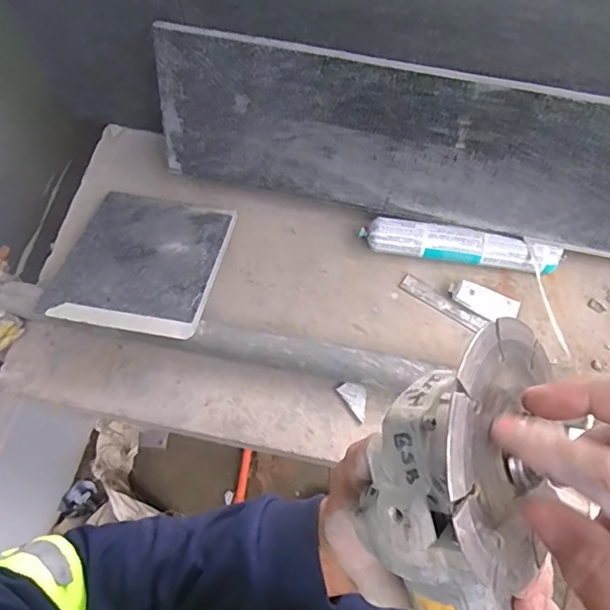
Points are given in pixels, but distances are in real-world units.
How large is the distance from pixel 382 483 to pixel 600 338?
0.61m

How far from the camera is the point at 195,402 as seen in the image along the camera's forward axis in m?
0.69

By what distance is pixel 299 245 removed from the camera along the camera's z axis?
2.498ft

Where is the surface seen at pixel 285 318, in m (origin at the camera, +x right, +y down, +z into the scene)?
(-0.027, 0.020, 0.733)

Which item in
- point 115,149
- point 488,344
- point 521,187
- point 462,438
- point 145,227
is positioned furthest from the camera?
point 115,149

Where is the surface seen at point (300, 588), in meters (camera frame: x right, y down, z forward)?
(-0.003, 0.177, 0.318)

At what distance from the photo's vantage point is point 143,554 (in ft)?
1.07

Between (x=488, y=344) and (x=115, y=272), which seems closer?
(x=488, y=344)

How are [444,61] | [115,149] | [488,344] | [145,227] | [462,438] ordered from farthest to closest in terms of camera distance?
[115,149] → [145,227] → [444,61] → [488,344] → [462,438]

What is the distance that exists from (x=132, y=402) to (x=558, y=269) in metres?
0.63

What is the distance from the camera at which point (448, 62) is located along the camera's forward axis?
23.35 inches

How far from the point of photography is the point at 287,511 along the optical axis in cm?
33.1

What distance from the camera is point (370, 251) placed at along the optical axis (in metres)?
0.76

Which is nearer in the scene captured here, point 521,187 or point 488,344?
point 488,344

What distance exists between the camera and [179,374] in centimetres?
70.0

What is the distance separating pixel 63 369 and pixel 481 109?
0.65 m

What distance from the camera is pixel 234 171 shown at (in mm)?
743

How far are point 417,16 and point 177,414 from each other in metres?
0.56

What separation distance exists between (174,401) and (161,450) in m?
0.77

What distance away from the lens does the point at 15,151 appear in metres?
1.05

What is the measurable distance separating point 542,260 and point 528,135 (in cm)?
17.9

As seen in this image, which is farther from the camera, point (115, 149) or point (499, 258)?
point (115, 149)

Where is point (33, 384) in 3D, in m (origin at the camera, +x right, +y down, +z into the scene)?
(-0.374, 0.110, 0.703)
